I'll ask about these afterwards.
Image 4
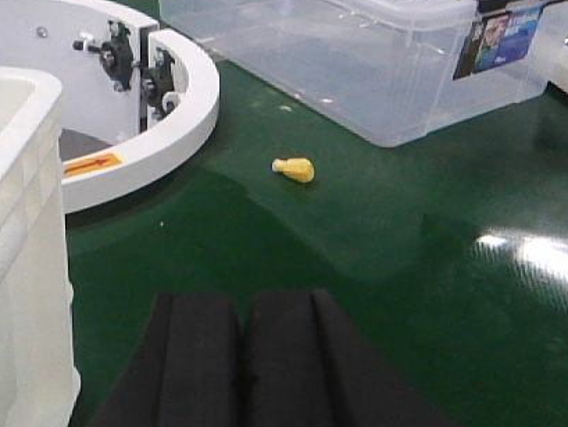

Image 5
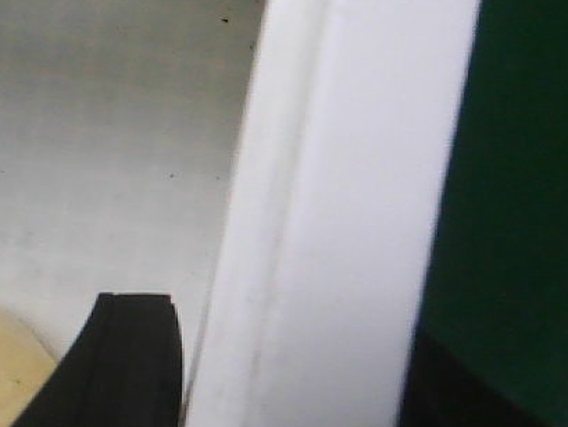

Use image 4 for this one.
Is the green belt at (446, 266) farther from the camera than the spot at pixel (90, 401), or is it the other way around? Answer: green belt at (446, 266)
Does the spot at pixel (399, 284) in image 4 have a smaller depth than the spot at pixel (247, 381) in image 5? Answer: nope
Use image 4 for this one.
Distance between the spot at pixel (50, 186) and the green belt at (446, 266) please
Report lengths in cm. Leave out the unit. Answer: 38.4
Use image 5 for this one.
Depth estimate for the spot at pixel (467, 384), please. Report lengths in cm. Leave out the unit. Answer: 9.1
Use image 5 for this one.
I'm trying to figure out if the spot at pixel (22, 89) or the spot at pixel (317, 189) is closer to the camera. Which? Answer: spot at pixel (317, 189)
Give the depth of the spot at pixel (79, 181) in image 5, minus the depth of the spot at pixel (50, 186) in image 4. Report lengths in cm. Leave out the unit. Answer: -8.6
